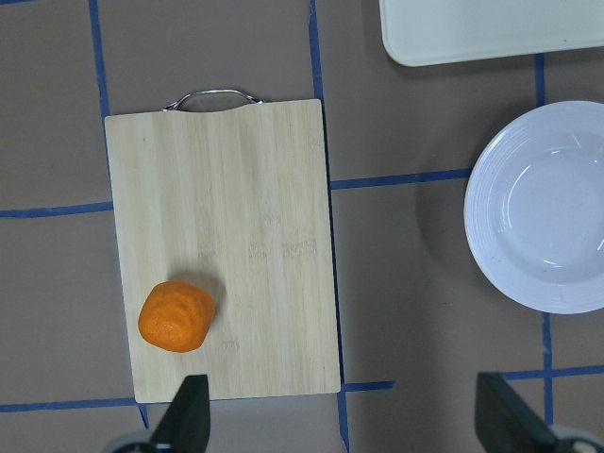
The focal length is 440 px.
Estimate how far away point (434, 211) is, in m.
0.50
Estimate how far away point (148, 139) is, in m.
0.49
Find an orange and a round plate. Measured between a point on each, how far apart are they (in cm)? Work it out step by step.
Orange: at (176, 311), depth ≈ 43.2 cm
Round plate: at (533, 212), depth ≈ 48.9 cm
Difference in the image plane ≈ 39.5 cm
Depth difference = 48.9 - 43.2 = 5.7 cm
Straight-line distance = sqrt(difference in the image plane^2 + depth difference^2) = sqrt(39.5^2 + 5.7^2) = 39.9 cm
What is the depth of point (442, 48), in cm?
47.6
